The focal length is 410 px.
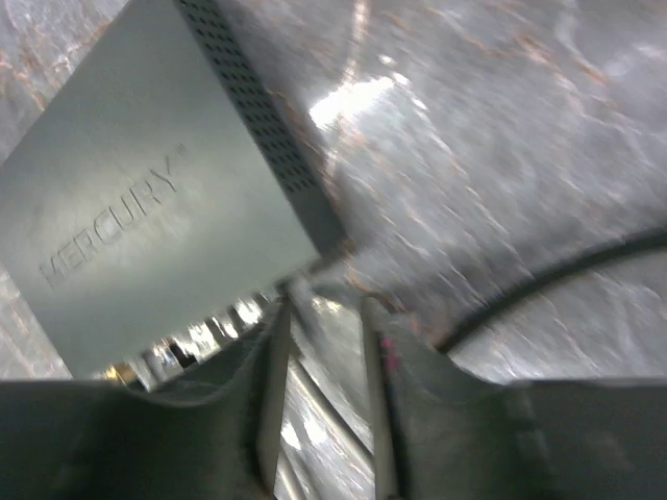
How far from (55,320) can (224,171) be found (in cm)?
12.8

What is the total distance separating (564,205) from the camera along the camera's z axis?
0.388ft

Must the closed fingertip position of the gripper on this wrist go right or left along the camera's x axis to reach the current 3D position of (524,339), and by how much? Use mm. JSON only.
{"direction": "right", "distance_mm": 66}

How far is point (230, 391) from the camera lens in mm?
69

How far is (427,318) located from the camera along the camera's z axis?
145mm

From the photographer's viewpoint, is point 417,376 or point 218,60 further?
point 218,60

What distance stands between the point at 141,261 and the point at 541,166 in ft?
0.471

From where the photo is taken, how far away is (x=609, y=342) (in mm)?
124

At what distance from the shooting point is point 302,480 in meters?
0.195

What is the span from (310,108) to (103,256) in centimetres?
10.3

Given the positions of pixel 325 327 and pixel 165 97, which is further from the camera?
pixel 325 327

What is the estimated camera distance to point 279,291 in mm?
167

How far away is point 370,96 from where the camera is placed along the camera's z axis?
13.1cm

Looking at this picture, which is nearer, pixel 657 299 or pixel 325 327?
pixel 657 299

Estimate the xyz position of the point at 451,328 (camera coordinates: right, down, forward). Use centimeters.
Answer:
(4.2, 2.7, 14.3)

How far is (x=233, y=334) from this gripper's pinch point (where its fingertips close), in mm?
44

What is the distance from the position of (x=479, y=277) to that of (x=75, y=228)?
15.9cm

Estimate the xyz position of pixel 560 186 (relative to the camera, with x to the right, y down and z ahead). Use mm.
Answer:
(66, -19, 117)

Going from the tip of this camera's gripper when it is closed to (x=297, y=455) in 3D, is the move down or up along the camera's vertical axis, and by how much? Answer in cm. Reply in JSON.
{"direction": "down", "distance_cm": 7.6}

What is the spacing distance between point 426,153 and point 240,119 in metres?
0.059

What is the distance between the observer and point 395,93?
0.128 m

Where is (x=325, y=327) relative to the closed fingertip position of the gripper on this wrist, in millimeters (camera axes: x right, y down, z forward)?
(-1, 10, 15)

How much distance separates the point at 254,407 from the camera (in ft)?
0.226

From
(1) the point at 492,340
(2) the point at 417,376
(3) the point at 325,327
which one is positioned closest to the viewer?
(2) the point at 417,376

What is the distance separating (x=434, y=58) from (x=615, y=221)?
0.070 meters

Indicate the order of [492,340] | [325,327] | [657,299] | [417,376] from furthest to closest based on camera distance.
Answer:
[325,327] → [492,340] → [657,299] → [417,376]

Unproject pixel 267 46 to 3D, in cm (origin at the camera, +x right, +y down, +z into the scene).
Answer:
(-2.2, -7.0, 13.9)
